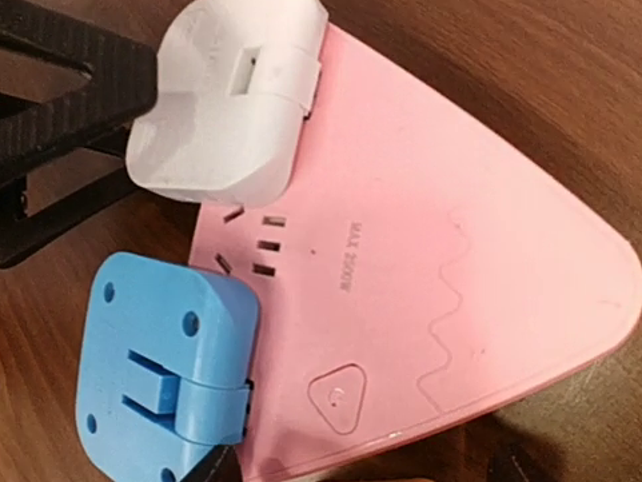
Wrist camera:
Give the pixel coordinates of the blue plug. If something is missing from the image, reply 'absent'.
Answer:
(x=164, y=378)
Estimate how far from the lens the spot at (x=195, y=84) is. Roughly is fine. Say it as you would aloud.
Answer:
twelve centimetres
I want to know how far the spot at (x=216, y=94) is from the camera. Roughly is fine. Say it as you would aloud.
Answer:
eleven centimetres
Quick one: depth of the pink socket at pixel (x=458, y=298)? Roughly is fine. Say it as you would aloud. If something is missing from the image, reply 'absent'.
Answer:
nine centimetres
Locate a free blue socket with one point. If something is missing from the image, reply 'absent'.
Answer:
absent
